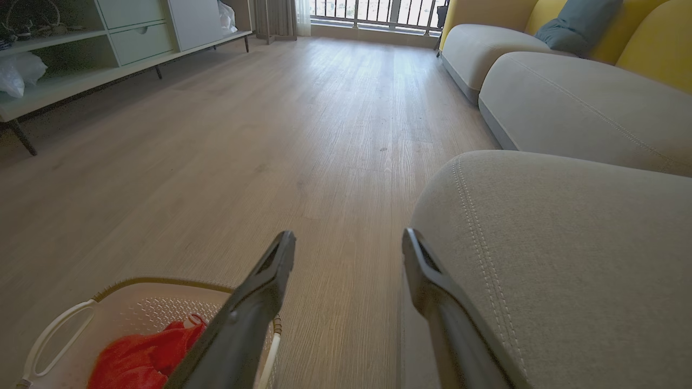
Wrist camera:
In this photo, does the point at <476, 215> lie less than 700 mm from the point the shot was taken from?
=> Yes
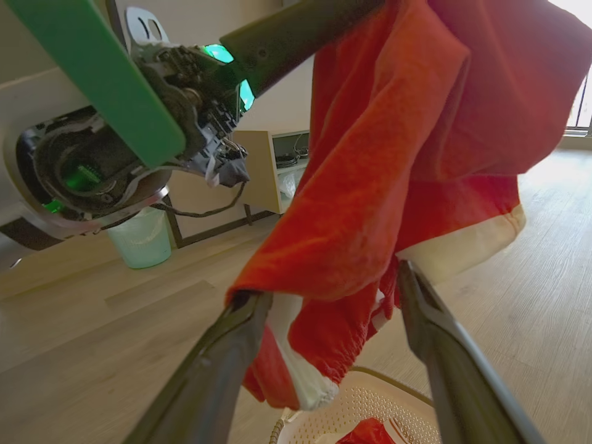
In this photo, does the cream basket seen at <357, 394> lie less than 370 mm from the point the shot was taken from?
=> No
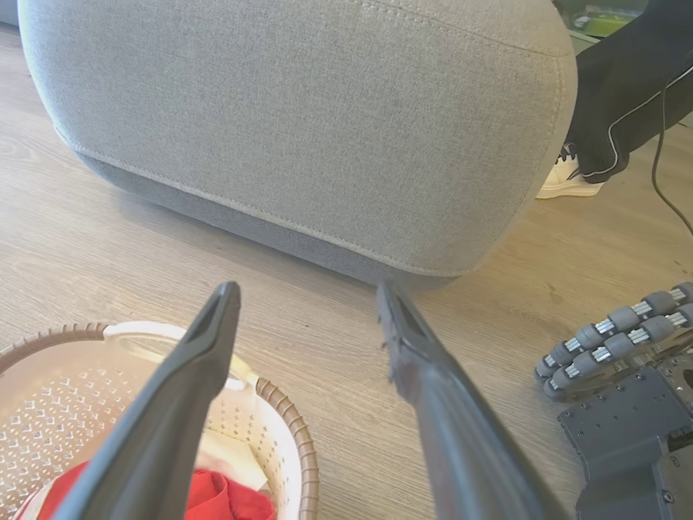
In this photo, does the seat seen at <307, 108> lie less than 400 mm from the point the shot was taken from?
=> Yes
